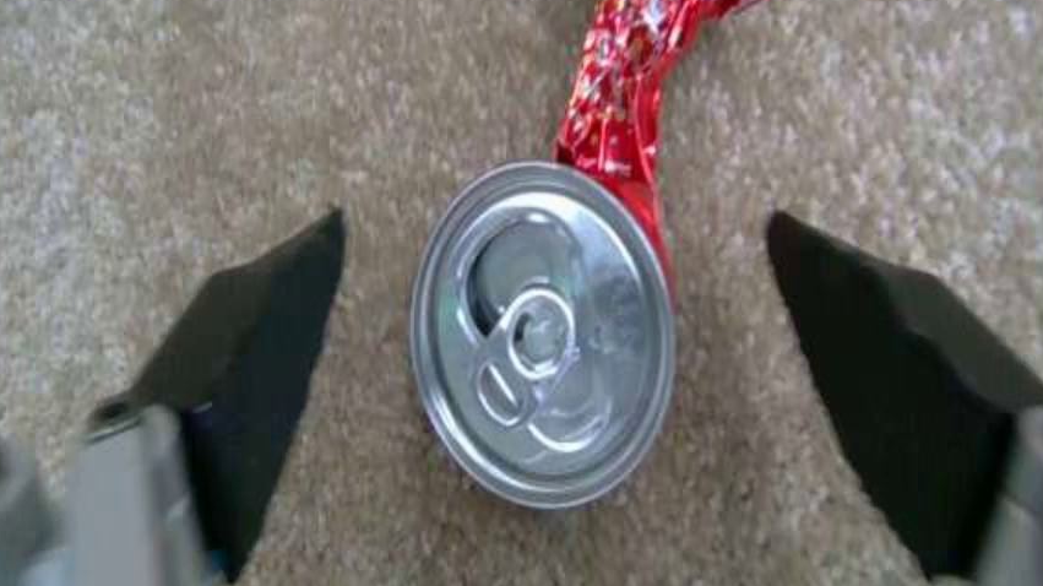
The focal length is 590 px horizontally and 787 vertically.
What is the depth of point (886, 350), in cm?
9.3
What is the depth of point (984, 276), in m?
0.137
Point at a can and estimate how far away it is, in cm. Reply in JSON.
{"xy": [569, 419], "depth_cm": 12.6}
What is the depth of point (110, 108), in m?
0.174
